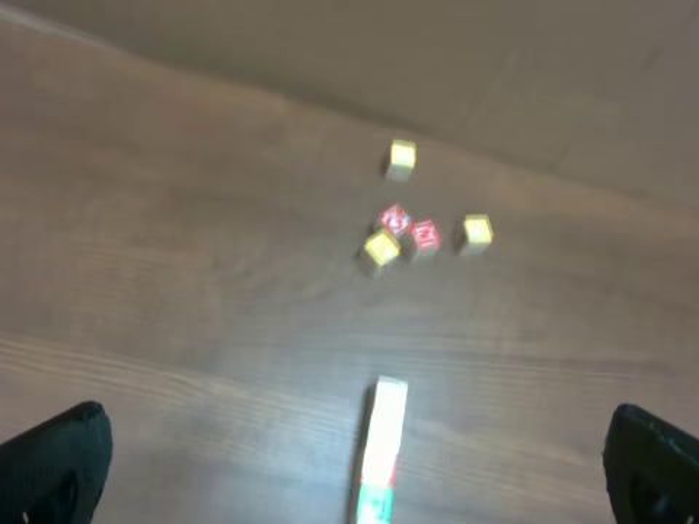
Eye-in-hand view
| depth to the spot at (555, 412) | 19.9 inches |
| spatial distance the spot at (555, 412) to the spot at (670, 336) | 8.1 inches |
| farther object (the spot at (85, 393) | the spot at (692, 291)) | The spot at (692, 291) |
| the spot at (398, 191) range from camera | 23.3 inches |
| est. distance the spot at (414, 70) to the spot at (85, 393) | 19.3 inches |
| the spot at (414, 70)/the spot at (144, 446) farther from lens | The spot at (414, 70) |
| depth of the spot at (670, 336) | 22.9 inches |
